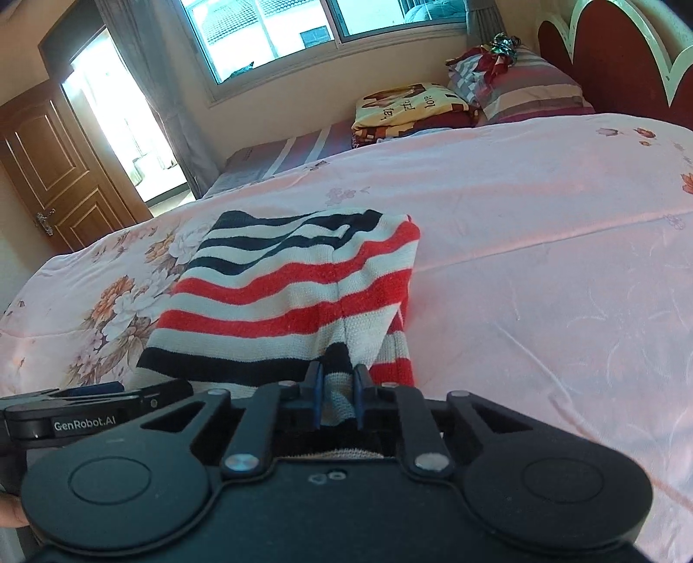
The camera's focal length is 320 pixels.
| point column 114, row 110-point column 492, row 92 closer to camera | point column 492, row 92 |
| true distance point column 338, row 364 to point column 492, row 92 | 1221 mm |
| point column 223, row 360 compared to point column 596, row 161, nearer | point column 223, row 360 |
| point column 114, row 110 distance from point column 596, row 161 | 3710 mm |
| measured distance point column 100, row 281 to point column 223, row 360 | 478 mm |
| farther from camera (point column 338, row 364 vs point column 100, row 281) | point column 100, row 281 |
| sensor-to-point column 559, row 199 distance | 248 mm |
